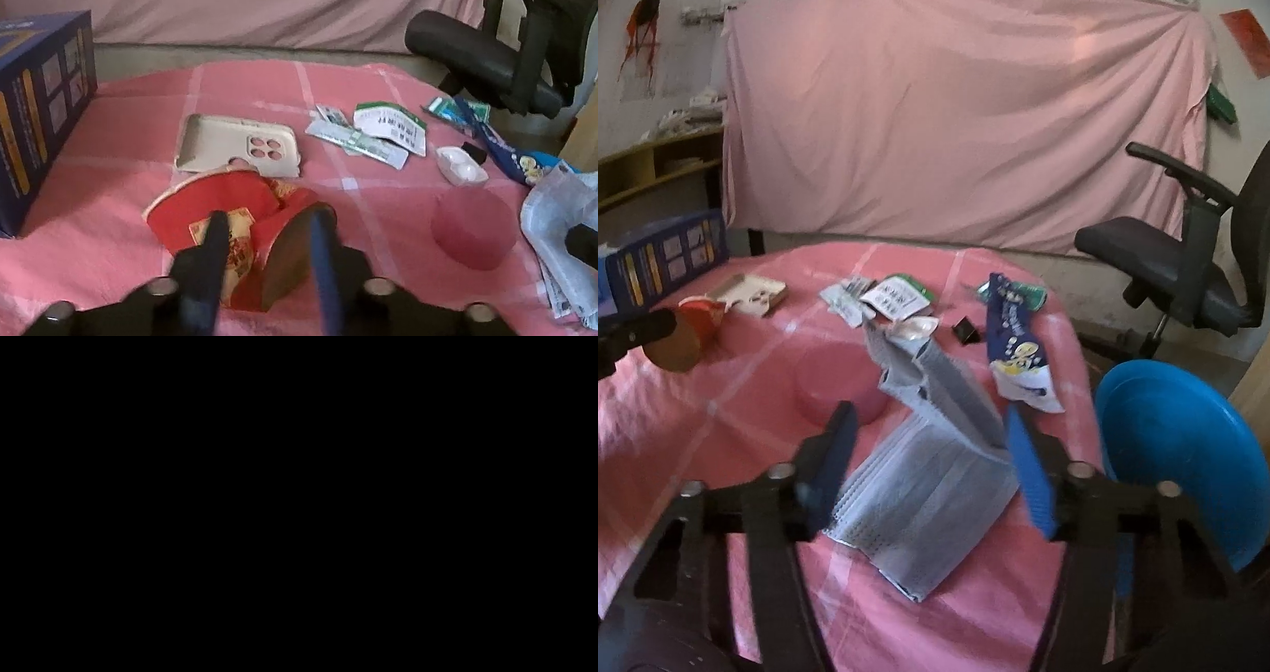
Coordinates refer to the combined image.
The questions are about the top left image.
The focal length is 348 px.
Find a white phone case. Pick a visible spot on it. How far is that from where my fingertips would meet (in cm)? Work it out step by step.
Where the fingertips would meet: at (265, 223), depth ≈ 13.1 cm
White phone case: at (237, 144), depth ≈ 22.5 cm
Forward = object depth − fingertip depth = 22.5 − 13.1 = 9.4 cm
Right of the fingertips ≈ -1.9 cm
Down from the fingertips ≈ -2.7 cm
Straight-line distance = √(forward² + right² + down²) = √(9.4² + (-1.9)² + (-2.7)²) = 10.0 cm
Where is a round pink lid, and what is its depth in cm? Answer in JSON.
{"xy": [474, 231], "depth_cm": 15.8}
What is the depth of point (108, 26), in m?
1.026
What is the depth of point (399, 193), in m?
0.210
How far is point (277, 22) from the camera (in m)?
1.097
